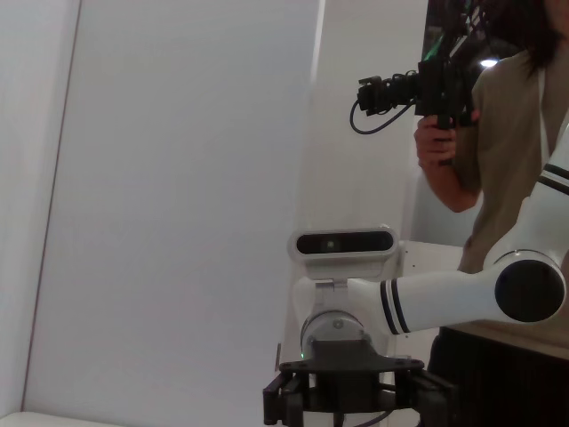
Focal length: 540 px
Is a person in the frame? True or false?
true
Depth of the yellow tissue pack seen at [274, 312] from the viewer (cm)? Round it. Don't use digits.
no yellow tissue pack visible
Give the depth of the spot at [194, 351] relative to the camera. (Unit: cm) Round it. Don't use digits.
eighty-four centimetres
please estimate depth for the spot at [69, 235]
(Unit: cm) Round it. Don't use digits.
eighty-seven centimetres
